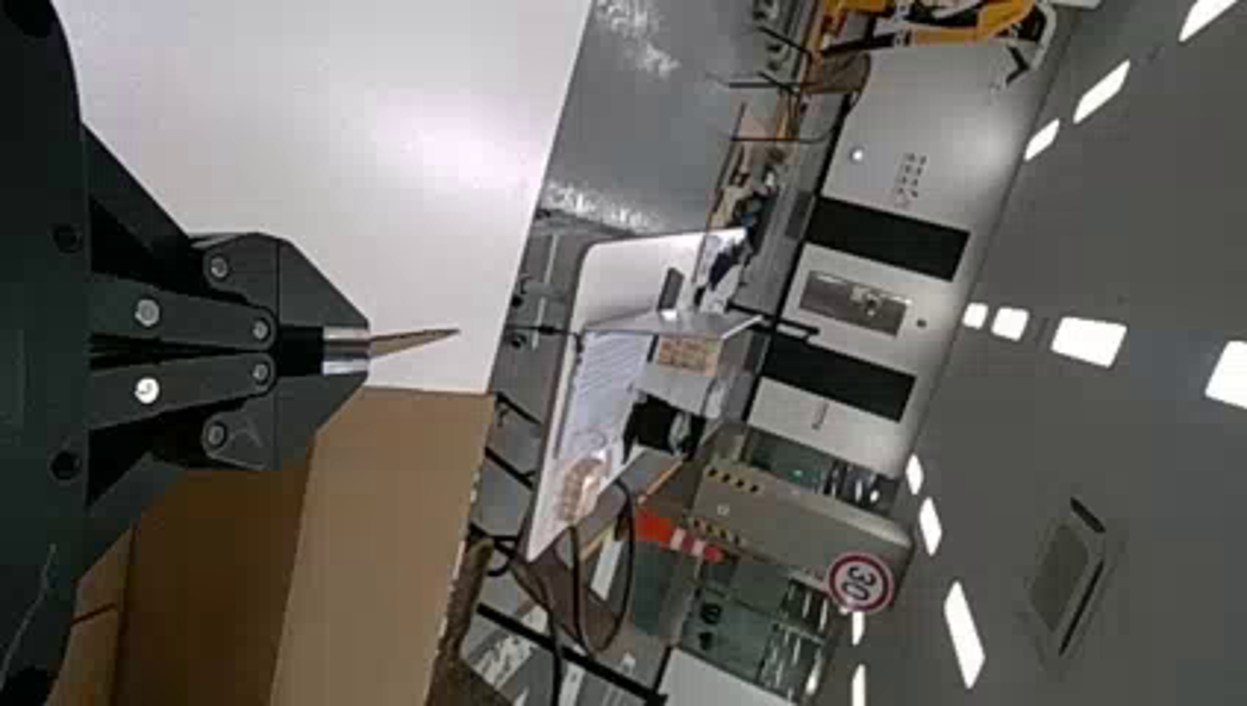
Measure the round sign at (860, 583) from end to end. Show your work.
Physical size ≈ 42.7 cm
Edges: (830, 583), (892, 583)
Size in the image = 892 − 830 = 62 px
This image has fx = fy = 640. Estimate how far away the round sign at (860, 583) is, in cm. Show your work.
Distance from the camera = focal length × physical size / size in the image = 640 × 42.7 / 62 = 440.8 cm
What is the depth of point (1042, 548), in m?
3.98
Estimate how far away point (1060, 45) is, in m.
8.73
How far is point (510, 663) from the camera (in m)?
3.72
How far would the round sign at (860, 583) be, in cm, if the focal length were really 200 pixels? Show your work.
Distance from the camera = focal length × physical size / size in the image = 200 × 42.7 / 62 = 137.7 cm
